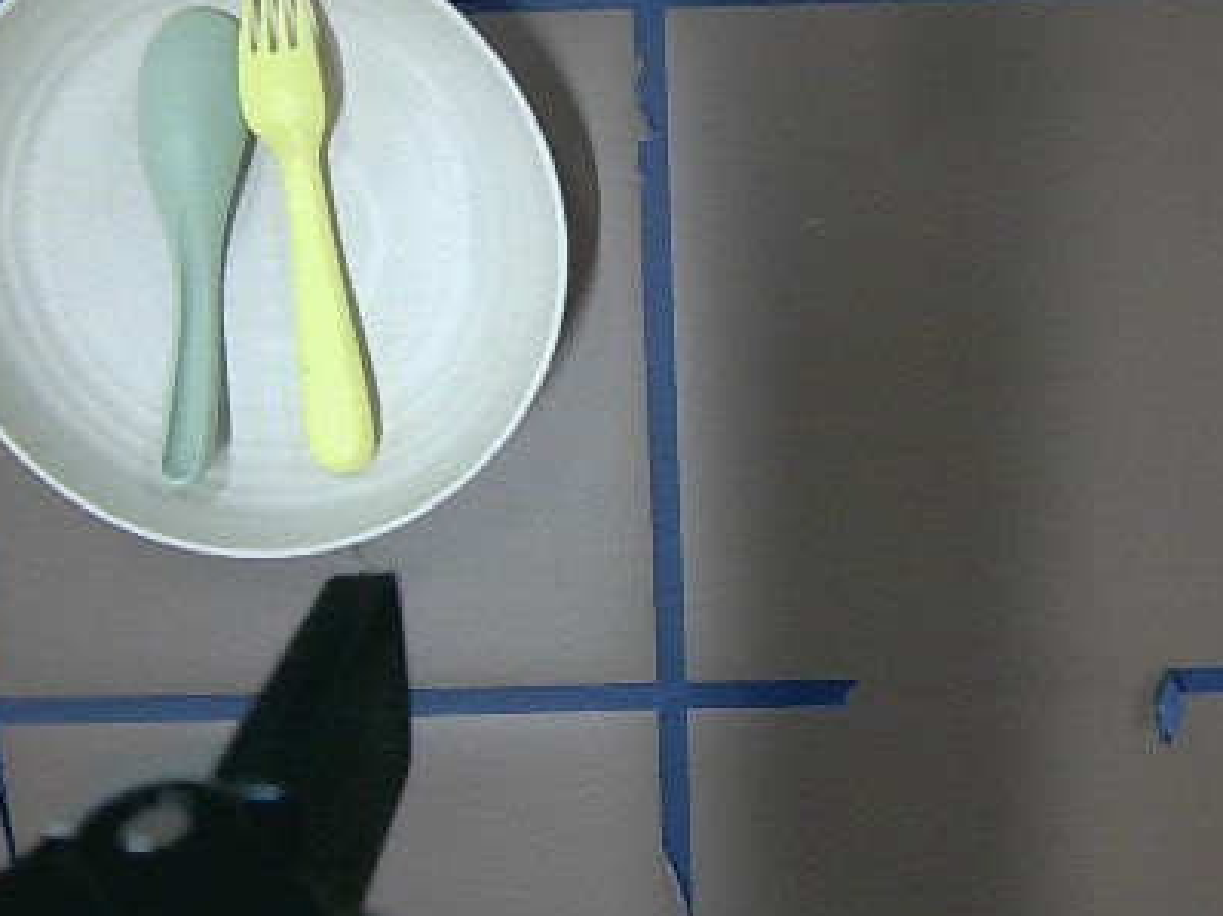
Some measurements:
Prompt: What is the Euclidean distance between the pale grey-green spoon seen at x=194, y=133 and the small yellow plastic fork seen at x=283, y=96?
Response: 3.2 centimetres.

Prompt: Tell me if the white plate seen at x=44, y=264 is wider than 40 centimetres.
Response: No.

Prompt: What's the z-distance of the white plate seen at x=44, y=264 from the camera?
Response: 46.3 centimetres.

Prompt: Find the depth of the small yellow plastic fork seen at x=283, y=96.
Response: 43.8 centimetres.

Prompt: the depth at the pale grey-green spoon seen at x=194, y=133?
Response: 44.4 centimetres.

